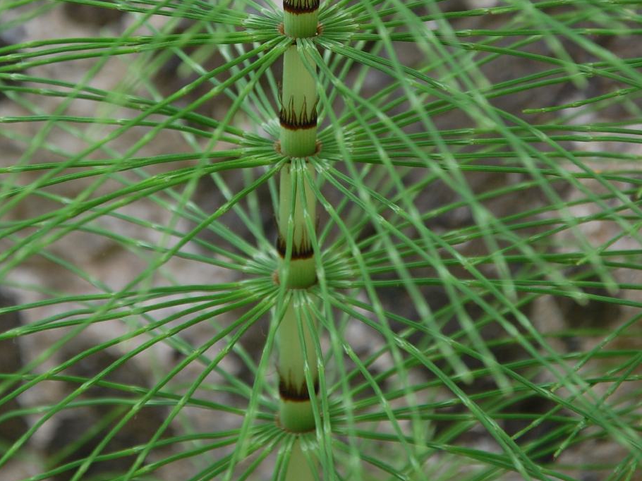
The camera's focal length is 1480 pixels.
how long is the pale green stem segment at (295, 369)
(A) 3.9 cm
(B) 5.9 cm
(A) 3.9 cm
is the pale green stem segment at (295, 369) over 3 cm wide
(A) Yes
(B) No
(B) No
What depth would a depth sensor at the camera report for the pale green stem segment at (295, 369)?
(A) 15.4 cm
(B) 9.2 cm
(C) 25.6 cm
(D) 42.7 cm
(D) 42.7 cm
